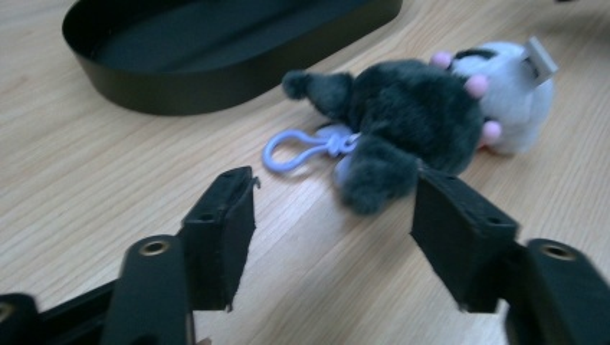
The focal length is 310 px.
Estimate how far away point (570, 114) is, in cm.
20.4
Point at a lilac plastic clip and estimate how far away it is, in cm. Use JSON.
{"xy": [333, 140], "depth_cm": 16.1}
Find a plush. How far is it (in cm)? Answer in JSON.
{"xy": [407, 104], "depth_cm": 13.7}
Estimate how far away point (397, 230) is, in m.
0.15
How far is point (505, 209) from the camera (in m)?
0.16
